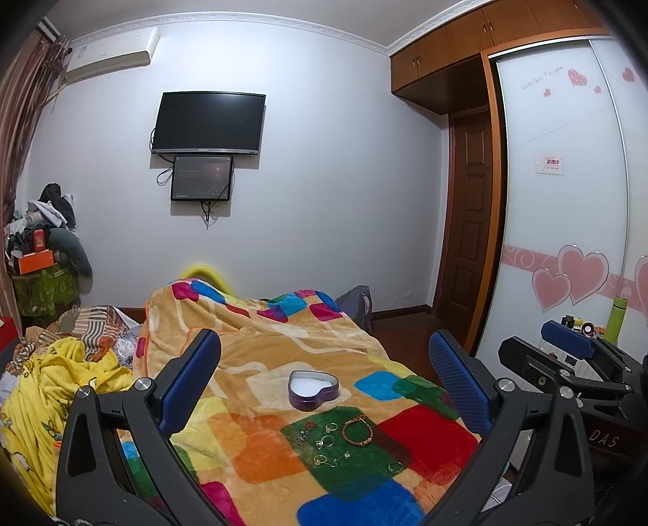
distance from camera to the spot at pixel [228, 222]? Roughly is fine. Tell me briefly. Roughly 1.6 m.
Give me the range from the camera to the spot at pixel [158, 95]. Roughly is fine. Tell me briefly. Estimated at 1.1 m.
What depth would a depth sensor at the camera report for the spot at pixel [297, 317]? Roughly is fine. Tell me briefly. Estimated at 1.0 m.
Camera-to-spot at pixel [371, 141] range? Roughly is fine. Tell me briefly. Looks like 1.8 m.
